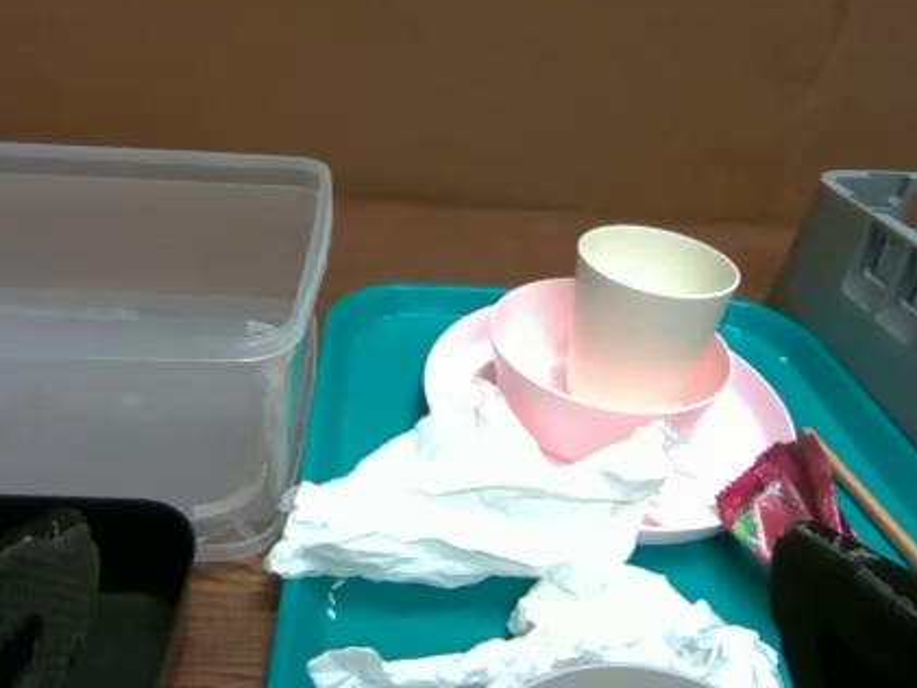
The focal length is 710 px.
Under 400 mm from my fingertips to the pink bowl @ (534,395)? Return a boolean.
True

Left of the end effector or right of it, where's the cup @ (654,308)? Answer in a sentence.
That's right.

How far away along the pointing direction is the cup @ (654,308) from the gripper fingertips? Tell me briefly.
Roughly 207 mm.

